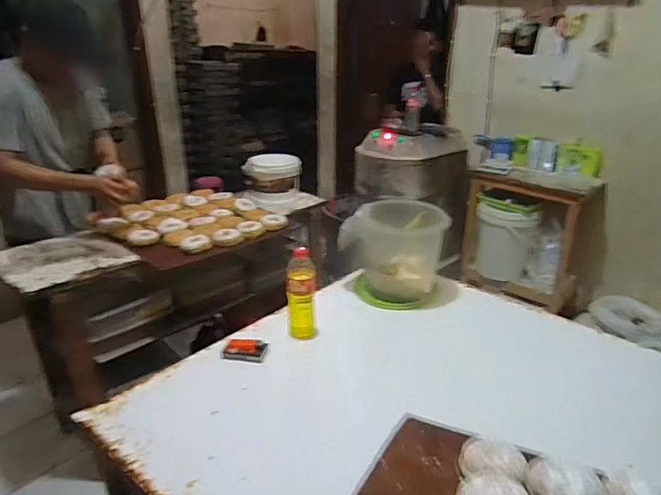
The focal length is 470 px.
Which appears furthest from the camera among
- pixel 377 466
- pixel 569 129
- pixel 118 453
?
pixel 569 129

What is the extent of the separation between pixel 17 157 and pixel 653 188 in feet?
8.114

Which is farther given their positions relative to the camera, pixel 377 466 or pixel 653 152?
pixel 653 152

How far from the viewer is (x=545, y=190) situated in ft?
6.696

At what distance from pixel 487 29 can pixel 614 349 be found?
1.757m

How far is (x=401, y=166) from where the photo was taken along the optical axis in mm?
2128

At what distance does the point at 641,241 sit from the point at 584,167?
0.470 meters

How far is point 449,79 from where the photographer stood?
8.345ft

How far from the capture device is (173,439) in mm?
885

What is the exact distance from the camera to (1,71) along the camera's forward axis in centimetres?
156.9

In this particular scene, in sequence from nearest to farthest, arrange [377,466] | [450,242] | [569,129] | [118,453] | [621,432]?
[377,466]
[118,453]
[621,432]
[569,129]
[450,242]

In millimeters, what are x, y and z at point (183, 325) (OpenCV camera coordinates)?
(-524, 288, 1817)

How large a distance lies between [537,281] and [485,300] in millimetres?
1008

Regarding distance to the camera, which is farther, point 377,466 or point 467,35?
point 467,35

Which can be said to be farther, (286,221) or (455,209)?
(455,209)

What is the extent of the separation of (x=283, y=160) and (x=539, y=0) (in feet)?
4.533

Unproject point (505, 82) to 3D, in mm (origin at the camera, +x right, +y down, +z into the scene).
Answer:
(893, -839, 2298)

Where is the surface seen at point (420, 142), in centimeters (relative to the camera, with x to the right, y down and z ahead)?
(44.1, -51.3, 225.0)

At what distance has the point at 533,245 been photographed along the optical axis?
85.52 inches

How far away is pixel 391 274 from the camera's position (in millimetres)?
1298

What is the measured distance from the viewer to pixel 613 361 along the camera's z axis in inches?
44.93

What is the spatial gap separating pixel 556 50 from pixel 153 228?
190.1 cm

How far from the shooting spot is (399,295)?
1307 mm
